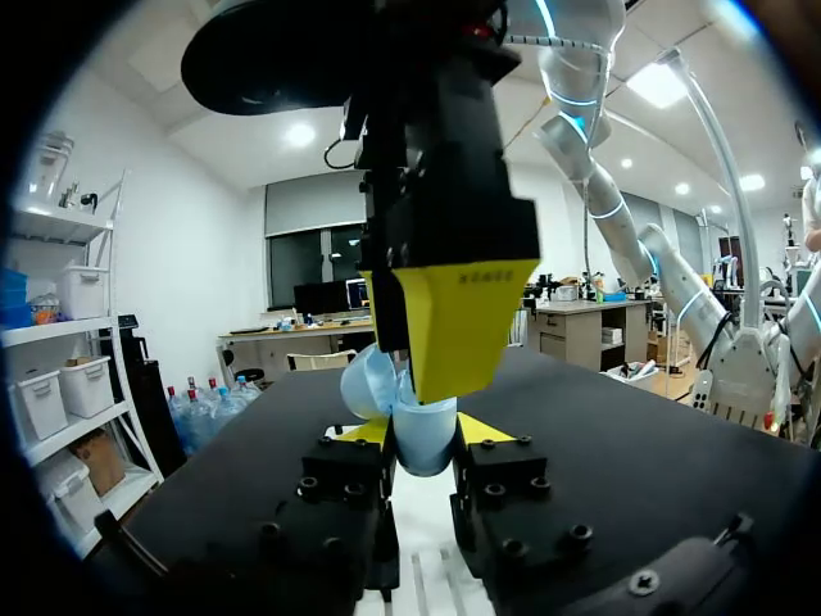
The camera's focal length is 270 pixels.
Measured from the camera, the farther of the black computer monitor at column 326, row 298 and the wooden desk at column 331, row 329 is the black computer monitor.
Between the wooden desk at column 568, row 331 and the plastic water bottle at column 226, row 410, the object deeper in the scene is the wooden desk.
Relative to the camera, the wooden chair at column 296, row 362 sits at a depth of 1.422 m.
